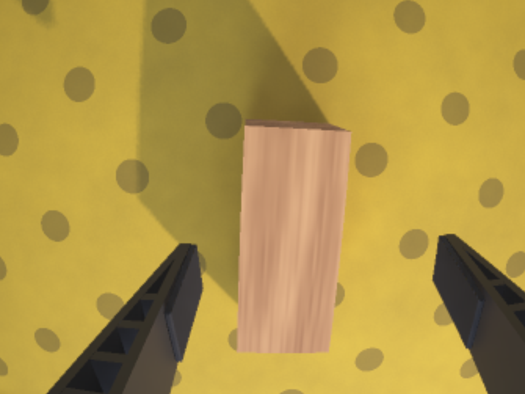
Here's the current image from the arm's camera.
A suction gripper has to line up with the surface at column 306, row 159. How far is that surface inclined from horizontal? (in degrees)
0°
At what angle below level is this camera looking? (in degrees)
76°
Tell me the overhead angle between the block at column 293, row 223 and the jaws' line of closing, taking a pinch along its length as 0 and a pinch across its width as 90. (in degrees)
85°
